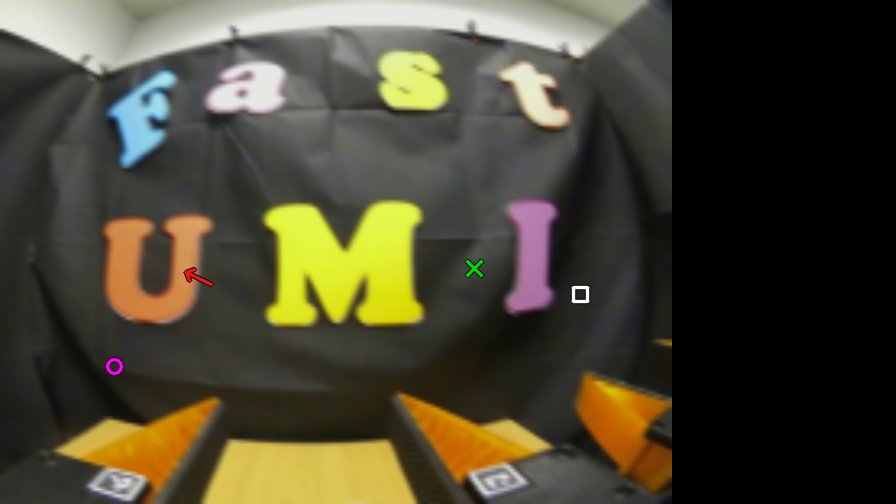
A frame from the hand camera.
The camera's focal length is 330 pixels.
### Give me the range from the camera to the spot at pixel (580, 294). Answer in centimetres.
about 64.4cm

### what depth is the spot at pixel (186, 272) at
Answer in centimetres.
about 66.3cm

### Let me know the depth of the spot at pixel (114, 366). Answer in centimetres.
about 61.0cm

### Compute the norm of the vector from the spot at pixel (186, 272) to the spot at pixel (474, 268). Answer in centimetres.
about 64.2cm

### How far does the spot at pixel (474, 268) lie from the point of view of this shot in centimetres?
about 68.5cm

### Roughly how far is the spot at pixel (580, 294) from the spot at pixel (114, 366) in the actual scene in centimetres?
about 117.3cm

